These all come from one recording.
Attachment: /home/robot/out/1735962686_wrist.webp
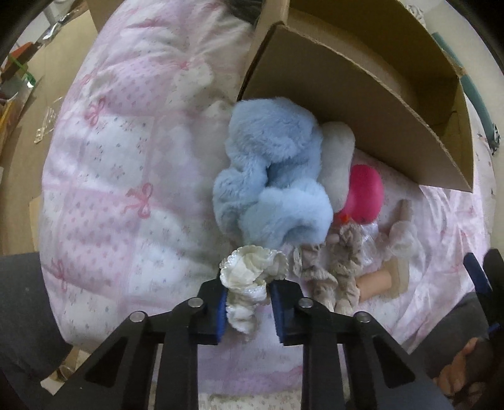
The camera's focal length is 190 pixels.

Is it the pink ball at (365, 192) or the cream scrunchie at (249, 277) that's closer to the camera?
The cream scrunchie.

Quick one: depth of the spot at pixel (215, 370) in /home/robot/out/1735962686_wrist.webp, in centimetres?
10.2 cm.

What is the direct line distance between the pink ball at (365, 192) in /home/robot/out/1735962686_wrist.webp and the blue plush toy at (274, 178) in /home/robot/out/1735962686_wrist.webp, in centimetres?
6.9 cm.

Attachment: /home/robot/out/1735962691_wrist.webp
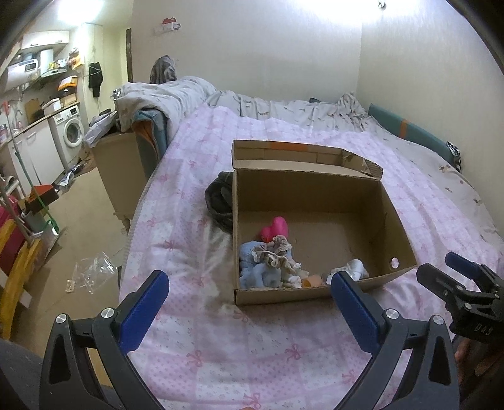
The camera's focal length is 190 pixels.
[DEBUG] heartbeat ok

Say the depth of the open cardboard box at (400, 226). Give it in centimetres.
25.8 cm.

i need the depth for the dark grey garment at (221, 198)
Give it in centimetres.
38.2 cm.

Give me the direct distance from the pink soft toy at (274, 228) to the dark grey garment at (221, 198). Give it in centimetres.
13.3 cm.

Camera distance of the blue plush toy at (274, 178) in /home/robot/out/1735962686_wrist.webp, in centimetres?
10.2 cm.

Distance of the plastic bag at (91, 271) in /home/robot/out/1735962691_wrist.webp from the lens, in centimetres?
75.5 cm.

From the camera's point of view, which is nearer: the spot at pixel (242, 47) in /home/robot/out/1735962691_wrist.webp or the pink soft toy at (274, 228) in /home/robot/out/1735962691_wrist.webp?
The pink soft toy at (274, 228) in /home/robot/out/1735962691_wrist.webp.

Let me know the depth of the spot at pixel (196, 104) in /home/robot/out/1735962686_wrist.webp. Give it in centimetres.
11.8 cm.

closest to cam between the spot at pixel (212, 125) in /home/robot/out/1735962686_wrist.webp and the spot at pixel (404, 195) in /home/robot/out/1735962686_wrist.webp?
The spot at pixel (212, 125) in /home/robot/out/1735962686_wrist.webp.

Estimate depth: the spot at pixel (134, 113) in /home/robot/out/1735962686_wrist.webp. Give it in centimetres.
10.8 cm.

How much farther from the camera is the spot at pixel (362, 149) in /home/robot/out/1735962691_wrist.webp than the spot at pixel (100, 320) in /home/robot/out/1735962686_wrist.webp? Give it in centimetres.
66.5 cm.

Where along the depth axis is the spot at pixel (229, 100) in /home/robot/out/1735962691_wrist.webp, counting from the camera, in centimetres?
92.4 cm.

